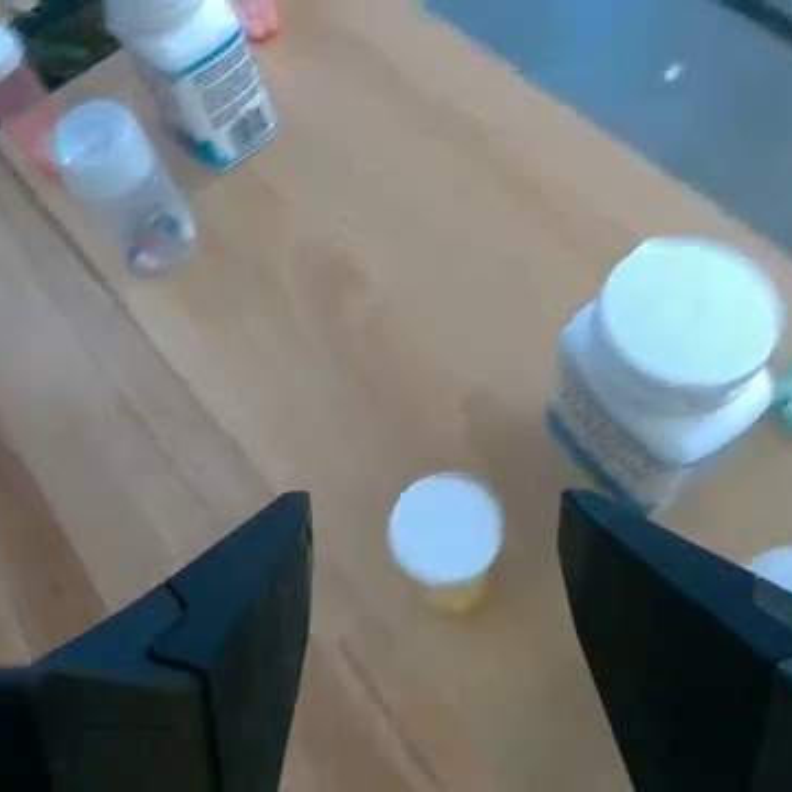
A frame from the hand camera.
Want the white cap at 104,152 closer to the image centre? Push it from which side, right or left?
left
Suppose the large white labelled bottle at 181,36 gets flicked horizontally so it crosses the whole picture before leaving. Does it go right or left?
right
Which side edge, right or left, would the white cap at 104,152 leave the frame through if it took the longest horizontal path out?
right
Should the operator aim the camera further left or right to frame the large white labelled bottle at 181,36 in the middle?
left
